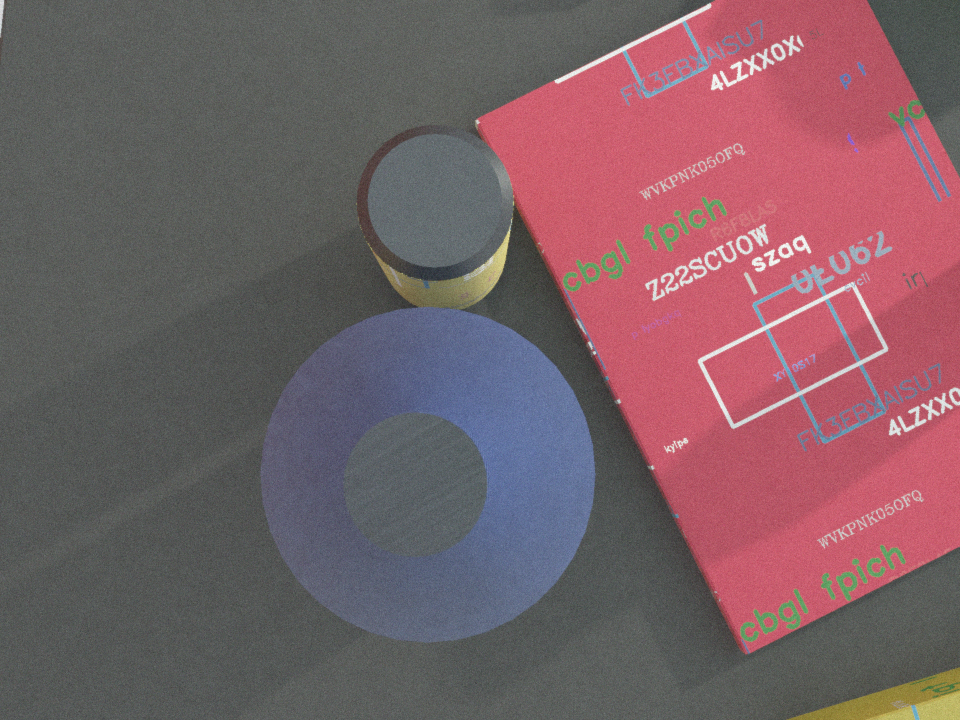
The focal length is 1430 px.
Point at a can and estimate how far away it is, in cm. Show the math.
Pixel: (437, 215)
Opposite edges: (357, 212), (511, 220)
Size in the image = √((511 - 357)² + (220 - 212)²) = 154 px
Actual size ≈ 5.2 cm
Depth = focal length × actual size / size in the image = 1430 × 5.2 / 154 = 48.3 cm
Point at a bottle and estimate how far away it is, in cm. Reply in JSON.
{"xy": [427, 474], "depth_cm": 29.8}
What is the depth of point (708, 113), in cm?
60.3
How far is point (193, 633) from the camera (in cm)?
60.4
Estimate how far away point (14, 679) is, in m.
0.60
